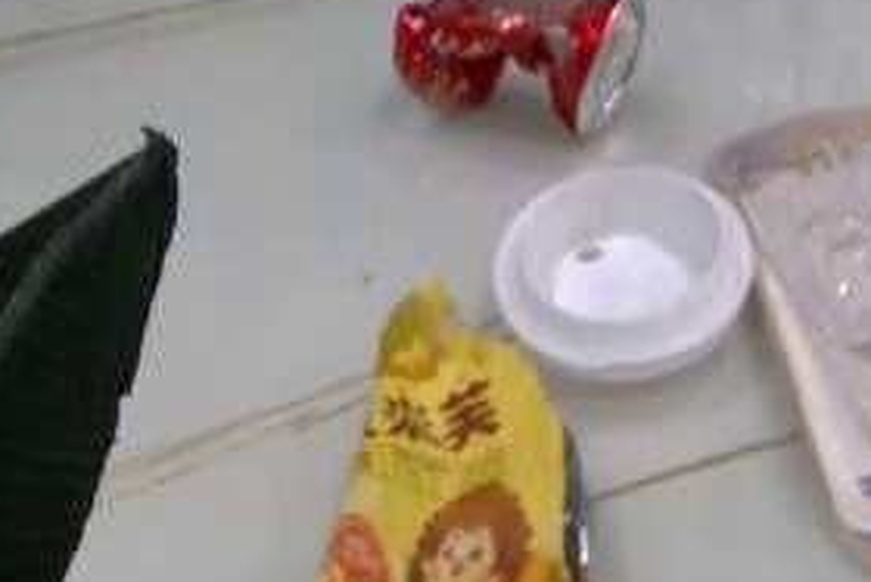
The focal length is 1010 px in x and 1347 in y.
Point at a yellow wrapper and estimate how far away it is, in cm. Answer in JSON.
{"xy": [452, 527], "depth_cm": 28.5}
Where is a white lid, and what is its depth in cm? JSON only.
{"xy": [617, 269], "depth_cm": 39.0}
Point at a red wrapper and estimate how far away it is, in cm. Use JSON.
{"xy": [530, 48], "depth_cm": 46.1}
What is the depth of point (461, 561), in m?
0.277
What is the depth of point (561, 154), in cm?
46.3
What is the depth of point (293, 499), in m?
0.329
